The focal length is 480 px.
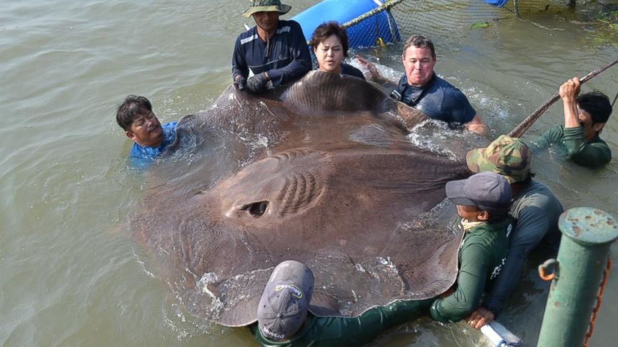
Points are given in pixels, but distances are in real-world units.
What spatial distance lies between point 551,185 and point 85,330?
4685 millimetres

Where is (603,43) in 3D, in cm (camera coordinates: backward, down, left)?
(-810, -218, -493)

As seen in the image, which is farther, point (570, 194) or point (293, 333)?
point (570, 194)

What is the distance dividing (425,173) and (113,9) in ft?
28.2

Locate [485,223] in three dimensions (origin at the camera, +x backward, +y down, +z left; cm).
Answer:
(-350, 36, -128)

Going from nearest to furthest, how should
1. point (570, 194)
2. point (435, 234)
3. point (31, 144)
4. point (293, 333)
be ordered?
point (293, 333) < point (435, 234) < point (570, 194) < point (31, 144)

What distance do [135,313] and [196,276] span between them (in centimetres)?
72

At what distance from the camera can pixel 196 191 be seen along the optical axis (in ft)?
14.2

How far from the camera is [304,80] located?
4895mm

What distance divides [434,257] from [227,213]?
1.63 metres

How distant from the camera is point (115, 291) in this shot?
4121mm

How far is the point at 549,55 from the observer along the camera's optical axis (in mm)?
7863

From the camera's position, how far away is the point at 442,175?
13.8 ft

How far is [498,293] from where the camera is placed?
11.7ft

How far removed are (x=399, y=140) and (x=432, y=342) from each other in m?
1.86

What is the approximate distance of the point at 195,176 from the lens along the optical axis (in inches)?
183

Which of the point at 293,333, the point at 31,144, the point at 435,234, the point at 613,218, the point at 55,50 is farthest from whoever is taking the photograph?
the point at 55,50

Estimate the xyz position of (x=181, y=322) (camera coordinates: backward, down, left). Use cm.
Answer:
(-376, 116, 99)

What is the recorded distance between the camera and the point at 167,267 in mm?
3838

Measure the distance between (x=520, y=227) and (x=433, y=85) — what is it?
7.33ft

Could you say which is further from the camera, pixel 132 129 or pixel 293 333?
pixel 132 129

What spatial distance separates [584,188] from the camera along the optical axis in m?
5.08

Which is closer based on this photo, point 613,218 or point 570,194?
point 613,218
